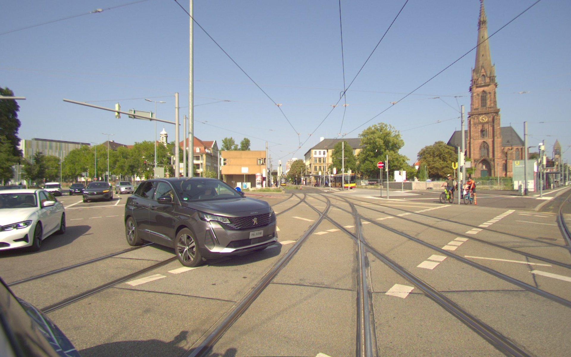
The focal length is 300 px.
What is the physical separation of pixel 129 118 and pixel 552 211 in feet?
78.1

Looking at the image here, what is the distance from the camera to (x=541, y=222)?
1076cm

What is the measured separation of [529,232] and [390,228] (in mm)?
3804

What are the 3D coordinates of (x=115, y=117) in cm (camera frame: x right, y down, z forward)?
(-1002, -350, 1795)

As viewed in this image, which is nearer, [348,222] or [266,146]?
[348,222]

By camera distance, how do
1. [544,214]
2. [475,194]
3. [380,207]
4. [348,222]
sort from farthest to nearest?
[475,194] → [380,207] → [544,214] → [348,222]

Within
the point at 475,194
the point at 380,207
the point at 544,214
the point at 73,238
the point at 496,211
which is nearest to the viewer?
the point at 73,238

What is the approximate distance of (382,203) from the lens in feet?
70.3

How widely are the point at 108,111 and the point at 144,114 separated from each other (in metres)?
1.98

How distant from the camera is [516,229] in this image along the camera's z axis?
919cm

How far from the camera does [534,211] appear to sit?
14737 mm

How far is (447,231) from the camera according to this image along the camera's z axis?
28.8ft

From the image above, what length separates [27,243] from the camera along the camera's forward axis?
6.76 m

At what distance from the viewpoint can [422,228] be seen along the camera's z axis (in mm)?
9310

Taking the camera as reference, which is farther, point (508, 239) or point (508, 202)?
point (508, 202)

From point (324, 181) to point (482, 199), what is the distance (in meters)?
41.1

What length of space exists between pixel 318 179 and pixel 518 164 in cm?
3697

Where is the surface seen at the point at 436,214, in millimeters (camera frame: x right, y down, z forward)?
(6978, 1642, 13349)

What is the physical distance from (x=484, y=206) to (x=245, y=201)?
667 inches

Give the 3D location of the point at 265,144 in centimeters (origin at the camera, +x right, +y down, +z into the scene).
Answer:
(-232, -468, 4372)

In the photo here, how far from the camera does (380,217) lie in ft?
41.2

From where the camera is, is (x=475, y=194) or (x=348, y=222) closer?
(x=348, y=222)

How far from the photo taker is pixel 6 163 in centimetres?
2949
